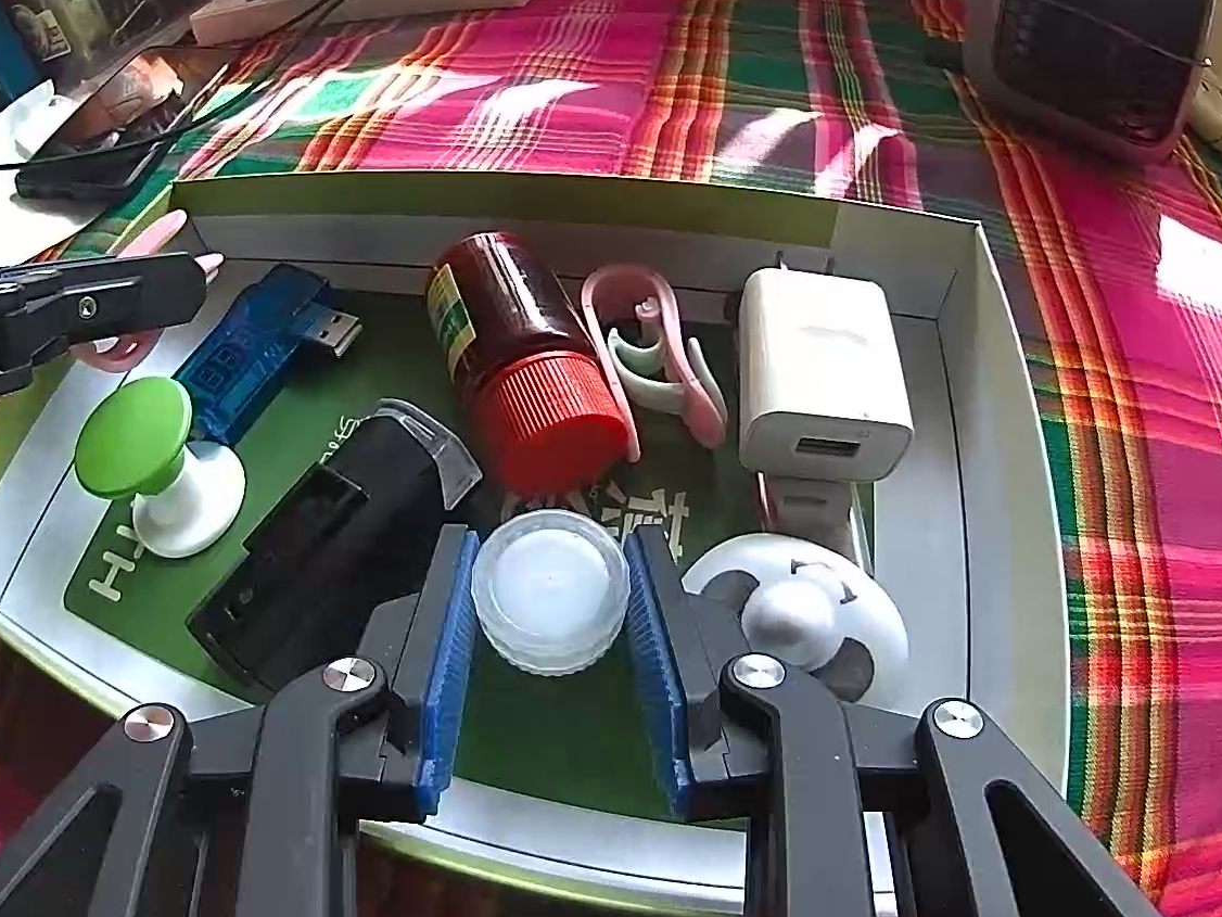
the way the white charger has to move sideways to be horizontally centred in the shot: left.
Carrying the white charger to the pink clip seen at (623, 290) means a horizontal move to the left in the frame.
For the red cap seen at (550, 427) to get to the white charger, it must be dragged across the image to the right.
